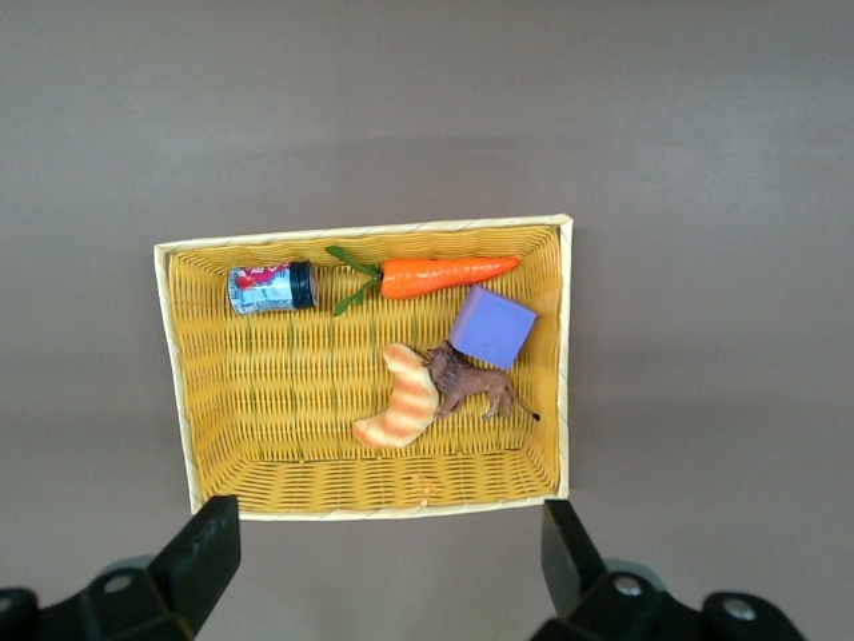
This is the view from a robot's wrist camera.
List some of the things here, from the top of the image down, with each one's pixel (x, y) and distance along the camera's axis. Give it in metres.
orange carrot: [403, 278]; 0.505 m
blue cylindrical container: [283, 286]; 0.493 m
purple block: [490, 327]; 0.494 m
brown lion figurine: [450, 371]; 0.531 m
croissant: [414, 399]; 0.535 m
yellow wicker basket: [267, 405]; 0.565 m

